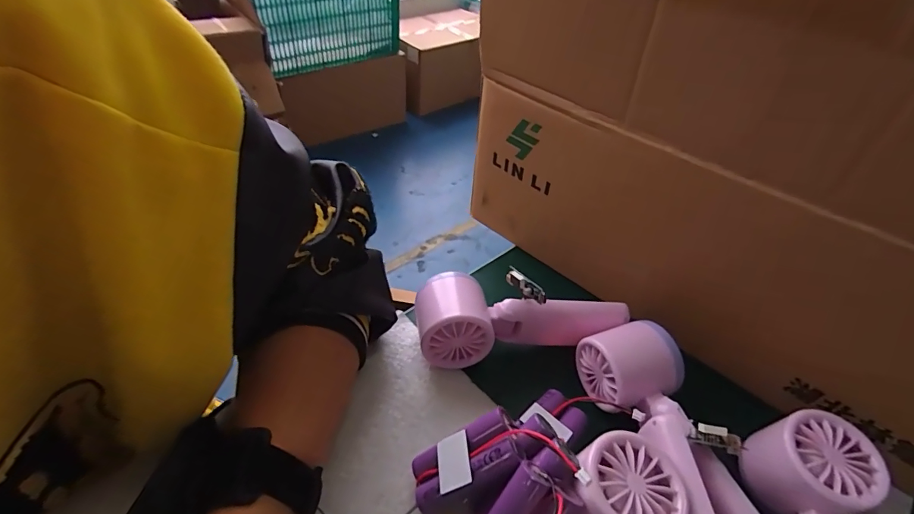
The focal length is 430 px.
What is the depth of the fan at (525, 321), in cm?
33.6
